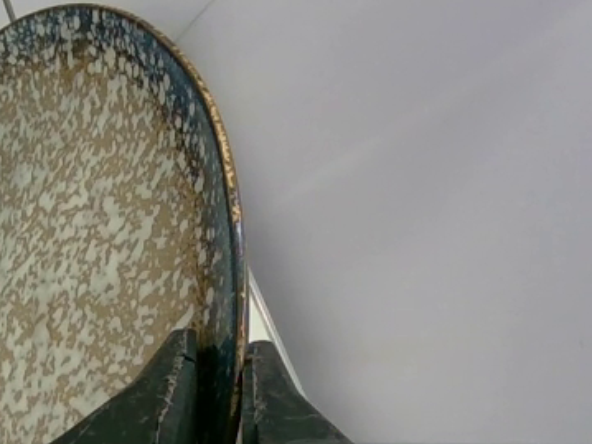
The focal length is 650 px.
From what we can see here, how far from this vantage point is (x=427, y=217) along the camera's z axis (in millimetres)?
641

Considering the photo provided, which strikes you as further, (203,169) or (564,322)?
(564,322)

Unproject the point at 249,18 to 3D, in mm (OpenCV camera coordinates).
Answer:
(-52, -223, 734)

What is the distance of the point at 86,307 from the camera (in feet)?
0.60

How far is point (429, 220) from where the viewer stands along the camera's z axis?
641mm

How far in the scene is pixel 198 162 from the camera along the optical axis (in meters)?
0.16

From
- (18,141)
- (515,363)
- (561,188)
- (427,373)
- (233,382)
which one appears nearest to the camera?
(233,382)

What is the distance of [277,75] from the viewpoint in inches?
28.45

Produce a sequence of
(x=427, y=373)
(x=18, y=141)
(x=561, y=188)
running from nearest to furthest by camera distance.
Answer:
(x=18, y=141) < (x=561, y=188) < (x=427, y=373)

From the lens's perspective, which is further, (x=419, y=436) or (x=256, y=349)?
(x=419, y=436)

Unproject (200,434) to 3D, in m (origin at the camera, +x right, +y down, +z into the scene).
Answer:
(-0.016, 0.035, 0.104)

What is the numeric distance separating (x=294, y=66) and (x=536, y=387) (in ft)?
1.32

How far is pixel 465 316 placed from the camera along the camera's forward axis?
24.89 inches

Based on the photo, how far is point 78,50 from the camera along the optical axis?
0.21 m

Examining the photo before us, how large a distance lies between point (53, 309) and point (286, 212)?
0.56 meters

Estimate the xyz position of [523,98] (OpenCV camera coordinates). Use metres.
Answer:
(0.192, -0.104, 0.572)

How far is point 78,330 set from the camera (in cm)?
18.2

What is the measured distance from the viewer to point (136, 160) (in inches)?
7.24

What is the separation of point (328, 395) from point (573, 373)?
0.896 feet

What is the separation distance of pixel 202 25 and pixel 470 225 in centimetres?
39.5

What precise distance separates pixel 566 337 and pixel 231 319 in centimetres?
51.8

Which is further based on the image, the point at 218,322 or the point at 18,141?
the point at 18,141

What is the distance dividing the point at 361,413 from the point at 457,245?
22.9cm
